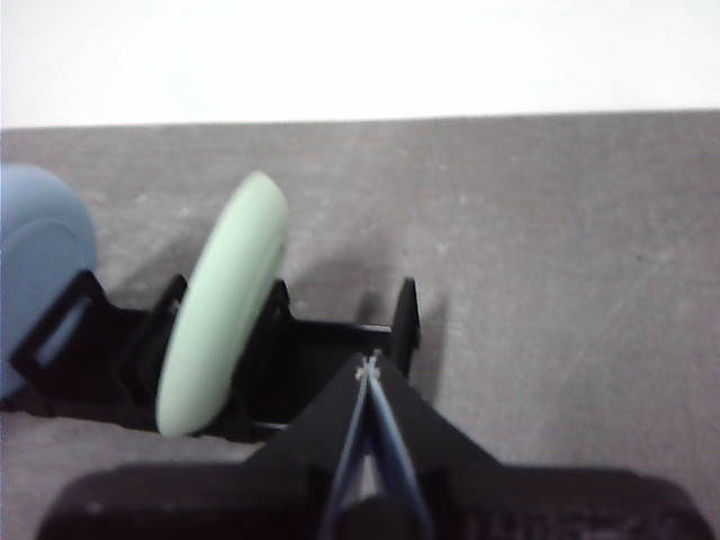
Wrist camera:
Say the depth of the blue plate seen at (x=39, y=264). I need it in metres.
0.414 metres
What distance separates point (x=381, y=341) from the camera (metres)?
0.445 metres
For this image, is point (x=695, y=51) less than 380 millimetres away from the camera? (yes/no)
no
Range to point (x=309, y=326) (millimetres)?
460 millimetres
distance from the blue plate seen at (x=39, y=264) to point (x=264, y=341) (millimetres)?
191 millimetres
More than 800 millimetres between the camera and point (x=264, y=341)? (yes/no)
no
